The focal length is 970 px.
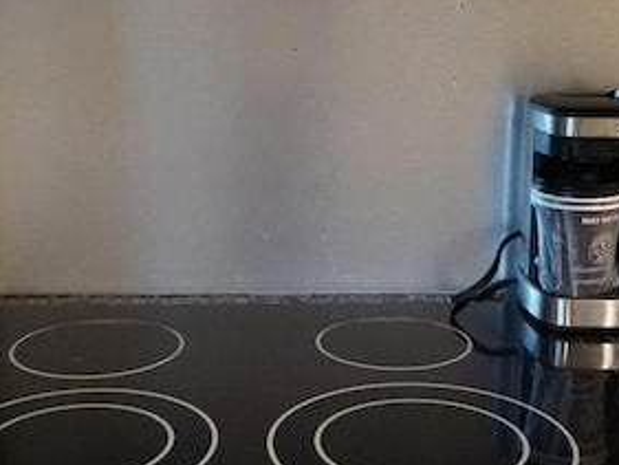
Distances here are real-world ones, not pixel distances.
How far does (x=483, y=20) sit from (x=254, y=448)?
0.57 m

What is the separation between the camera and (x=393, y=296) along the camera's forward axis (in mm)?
1172

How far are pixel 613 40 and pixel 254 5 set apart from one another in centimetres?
41

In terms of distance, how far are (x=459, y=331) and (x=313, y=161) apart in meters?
0.26

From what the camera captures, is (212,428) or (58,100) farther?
(58,100)

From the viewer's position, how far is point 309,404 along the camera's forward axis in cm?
88

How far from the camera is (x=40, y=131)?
1115 millimetres

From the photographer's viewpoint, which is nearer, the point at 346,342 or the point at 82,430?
the point at 82,430

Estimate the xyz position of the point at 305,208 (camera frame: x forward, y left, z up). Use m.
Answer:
(1.14, 0.01, 0.03)

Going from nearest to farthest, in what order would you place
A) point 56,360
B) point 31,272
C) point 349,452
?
point 349,452
point 56,360
point 31,272

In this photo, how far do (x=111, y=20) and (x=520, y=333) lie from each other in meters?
0.57

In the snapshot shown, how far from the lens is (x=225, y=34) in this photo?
1096mm

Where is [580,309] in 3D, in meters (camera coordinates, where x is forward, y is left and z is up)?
(1.01, -0.28, -0.08)

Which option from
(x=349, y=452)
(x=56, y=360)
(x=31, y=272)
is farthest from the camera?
(x=31, y=272)

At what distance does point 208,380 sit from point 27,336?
9.3 inches

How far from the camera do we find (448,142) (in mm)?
1127

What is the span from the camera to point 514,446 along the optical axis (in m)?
0.80

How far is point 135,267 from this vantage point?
116 centimetres

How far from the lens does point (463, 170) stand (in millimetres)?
1135

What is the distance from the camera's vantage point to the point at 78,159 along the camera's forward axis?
3.69 ft

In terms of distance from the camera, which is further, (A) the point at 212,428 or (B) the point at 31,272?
(B) the point at 31,272

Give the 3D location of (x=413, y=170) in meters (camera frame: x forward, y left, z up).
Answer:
(1.14, -0.12, 0.07)

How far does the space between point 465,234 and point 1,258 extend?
55 centimetres
